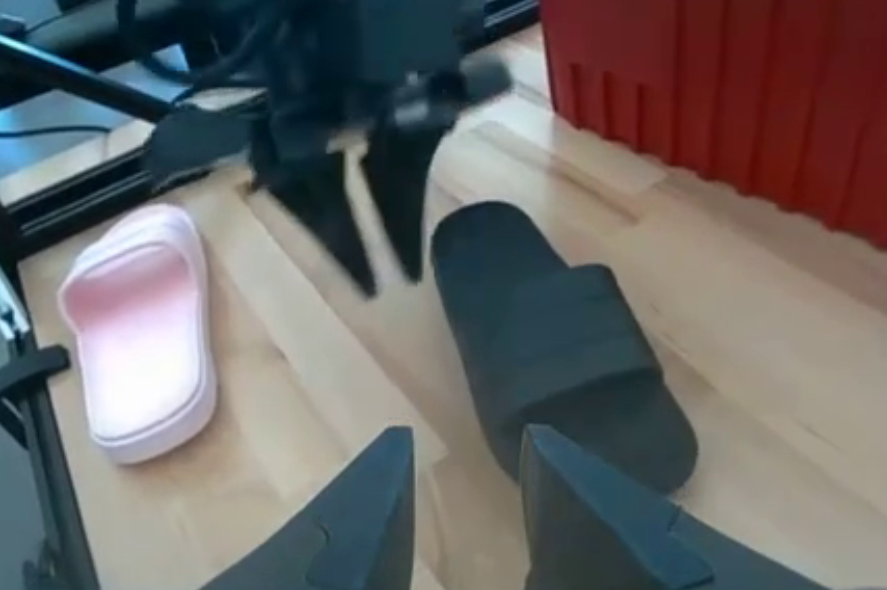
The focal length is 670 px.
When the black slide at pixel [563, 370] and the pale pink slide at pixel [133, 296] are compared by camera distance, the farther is the pale pink slide.
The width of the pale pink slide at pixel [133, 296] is 9 cm.
